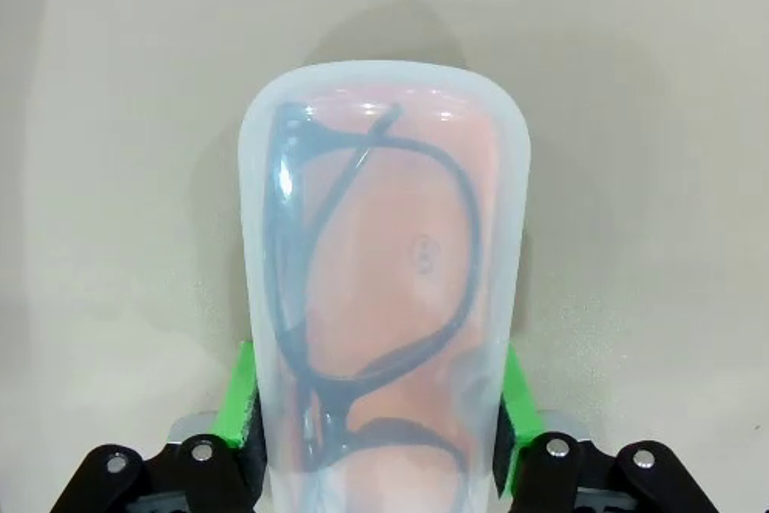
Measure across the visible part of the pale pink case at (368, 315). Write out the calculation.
True size: about 5.5 cm
Endpoints: (252, 315), (511, 315)
Size in pixels = 511 - 252 = 259 px
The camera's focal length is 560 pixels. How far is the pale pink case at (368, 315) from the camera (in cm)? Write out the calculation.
Depth = focal length * true size / size in pixels = 560 * 5.5 / 259 = 11.9 cm
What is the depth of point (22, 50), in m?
0.120
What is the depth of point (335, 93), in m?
0.103
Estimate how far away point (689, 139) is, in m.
0.140
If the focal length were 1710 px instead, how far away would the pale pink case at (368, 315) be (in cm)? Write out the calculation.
Depth = focal length * true size / size in pixels = 1710 * 5.5 / 259 = 36.3 cm
